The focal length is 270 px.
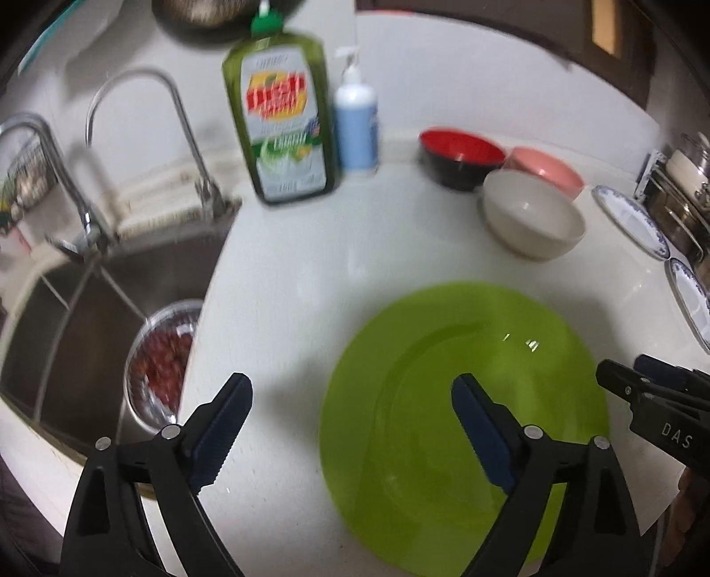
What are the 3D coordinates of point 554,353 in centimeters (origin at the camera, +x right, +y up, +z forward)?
(15.0, -3.8, 15.9)

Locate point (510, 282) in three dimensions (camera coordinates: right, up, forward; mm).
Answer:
(145, 18, 219)

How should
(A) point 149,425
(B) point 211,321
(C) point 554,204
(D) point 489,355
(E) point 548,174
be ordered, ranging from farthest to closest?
(E) point 548,174 > (A) point 149,425 > (C) point 554,204 > (B) point 211,321 > (D) point 489,355

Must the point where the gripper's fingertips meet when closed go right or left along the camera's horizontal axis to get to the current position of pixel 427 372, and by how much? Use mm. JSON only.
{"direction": "right", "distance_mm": 50}

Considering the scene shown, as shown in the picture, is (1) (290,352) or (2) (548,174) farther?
(2) (548,174)

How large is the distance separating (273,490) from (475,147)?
1.414 feet

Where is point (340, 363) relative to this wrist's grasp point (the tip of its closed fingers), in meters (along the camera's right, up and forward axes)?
(-0.007, -0.003, 0.033)

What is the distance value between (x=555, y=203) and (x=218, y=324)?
1.230 feet

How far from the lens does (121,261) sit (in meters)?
0.330

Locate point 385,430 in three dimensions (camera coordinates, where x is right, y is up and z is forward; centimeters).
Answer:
(2.0, -7.7, 14.9)

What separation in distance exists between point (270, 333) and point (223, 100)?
0.329 meters

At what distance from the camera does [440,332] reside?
180 mm

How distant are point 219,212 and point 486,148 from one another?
37.1 cm

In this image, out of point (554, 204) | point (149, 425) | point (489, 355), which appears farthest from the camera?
point (149, 425)

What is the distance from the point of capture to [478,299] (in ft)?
0.611

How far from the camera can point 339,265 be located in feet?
0.795

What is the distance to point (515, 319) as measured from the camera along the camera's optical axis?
178mm

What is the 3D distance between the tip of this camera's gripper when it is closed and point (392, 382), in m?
0.046

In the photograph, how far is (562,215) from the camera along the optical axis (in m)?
0.231

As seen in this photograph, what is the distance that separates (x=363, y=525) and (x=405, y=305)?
0.465 feet

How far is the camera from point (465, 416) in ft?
0.303

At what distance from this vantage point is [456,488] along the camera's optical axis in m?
0.126

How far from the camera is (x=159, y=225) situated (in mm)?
342

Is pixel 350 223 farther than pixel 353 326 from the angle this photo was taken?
Yes

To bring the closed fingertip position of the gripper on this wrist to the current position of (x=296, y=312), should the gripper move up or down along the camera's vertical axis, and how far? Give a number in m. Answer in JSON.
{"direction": "up", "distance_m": 0.026}

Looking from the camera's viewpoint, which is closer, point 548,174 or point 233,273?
point 233,273

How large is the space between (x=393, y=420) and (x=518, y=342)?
4.29 inches
